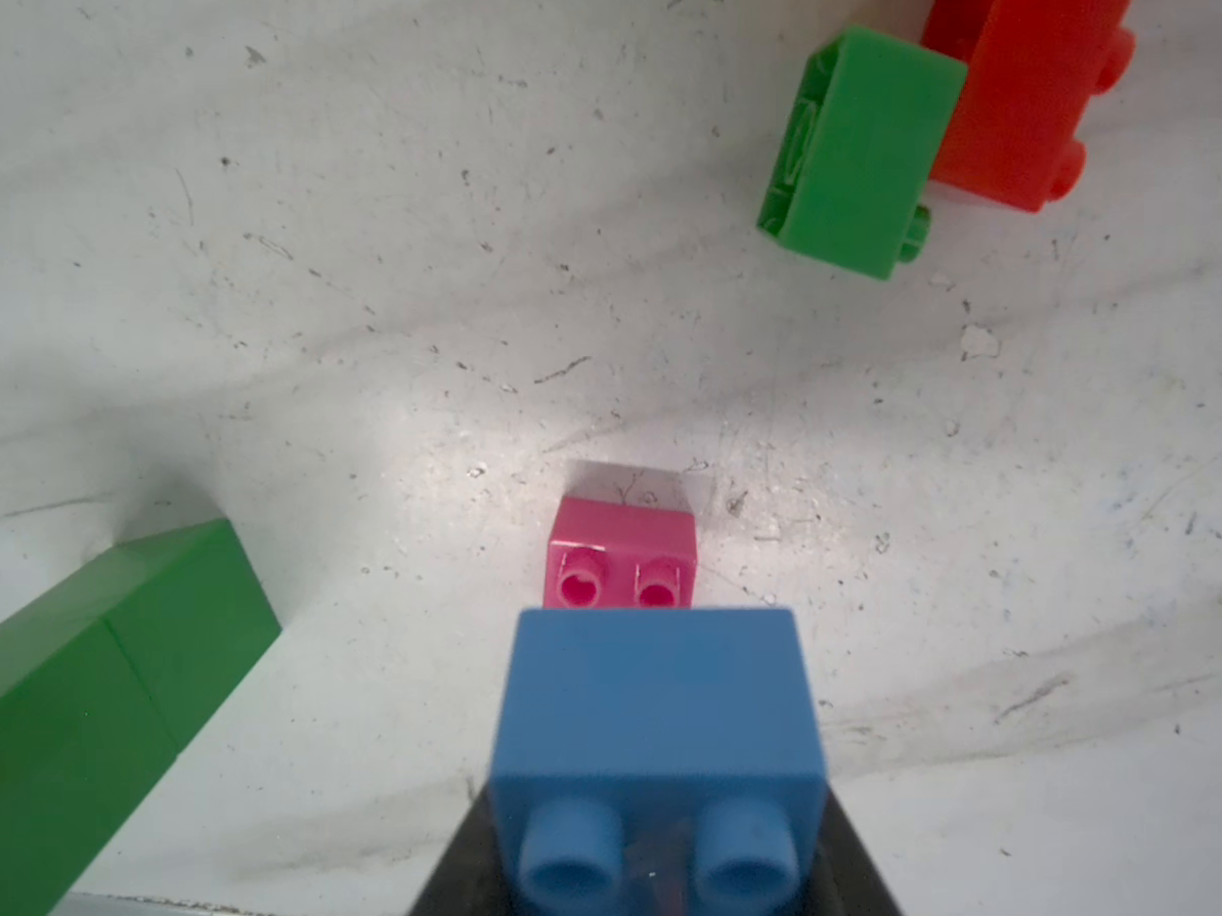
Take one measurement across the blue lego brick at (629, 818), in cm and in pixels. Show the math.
Actual span: about 3.4 cm
Edge pixels: (495, 818), (819, 818)
Apparent span = 819 - 495 = 324 px
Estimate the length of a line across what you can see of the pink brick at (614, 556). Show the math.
Actual span: about 3.1 cm
Edge pixels: (548, 551), (696, 563)
Apparent span = sqrt((696 - 548)^2 + (563 - 551)^2) = 148 px
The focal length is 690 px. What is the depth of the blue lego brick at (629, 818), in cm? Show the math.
Distance = focal length * actual span / apparent span = 690 * 3.4 / 324 = 7.2 cm
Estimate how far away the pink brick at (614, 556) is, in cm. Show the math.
Distance = focal length * actual span / apparent span = 690 * 3.1 / 148 = 14.5 cm
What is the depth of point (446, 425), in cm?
15.6
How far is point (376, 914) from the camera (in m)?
0.201
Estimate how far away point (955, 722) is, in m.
0.177
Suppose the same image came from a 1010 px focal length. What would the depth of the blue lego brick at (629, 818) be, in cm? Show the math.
Distance = focal length * actual span / apparent span = 1010 * 3.4 / 324 = 10.6 cm
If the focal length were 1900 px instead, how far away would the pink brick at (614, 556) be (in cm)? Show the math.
Distance = focal length * actual span / apparent span = 1900 * 3.1 / 148 = 39.8 cm
